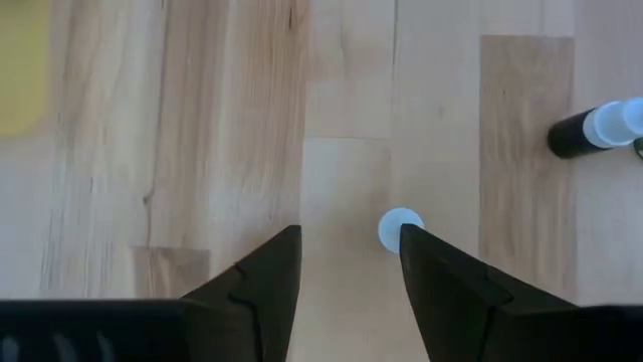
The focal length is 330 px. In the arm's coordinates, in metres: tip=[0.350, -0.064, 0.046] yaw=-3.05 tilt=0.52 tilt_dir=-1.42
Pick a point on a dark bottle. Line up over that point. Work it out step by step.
Dark bottle: pixel (593, 129)
Where the gripper would land: (348, 240)
Error right in the image ≈ 0.098 m
Error up in the image ≈ 0.044 m
Image right, in the arm's axes = (cos(yaw), sin(yaw)) = (cos(-3.05), sin(-3.05)) = (-0.996, -0.091)
Image up, in the arm's axes = (-sin(yaw), cos(yaw)) = (0.091, -0.996)
Move = error right × image right + error up × image up = 0.098 × (-0.996, -0.091) + 0.044 × (0.091, -0.996) = (-0.094, -0.053) m
New position = tip + move = (0.350, -0.064) + (-0.094, -0.053) = (0.256, -0.117) m
Distance to move = √((-0.094)² + (-0.053)²) = 0.108 m
Lined up before the move (within 0.02 m)? 0.108 ≥ 0.02, so no
